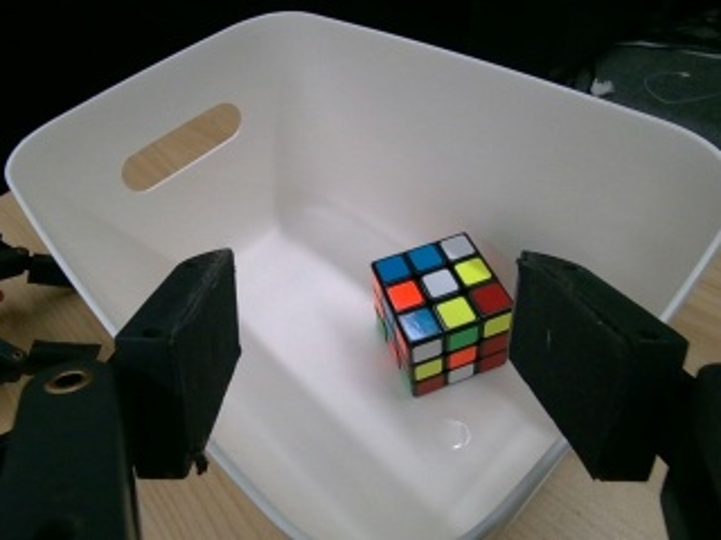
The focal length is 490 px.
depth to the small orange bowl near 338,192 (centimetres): not in view
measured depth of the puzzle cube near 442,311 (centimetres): 24
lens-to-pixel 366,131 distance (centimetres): 30
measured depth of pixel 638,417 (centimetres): 7
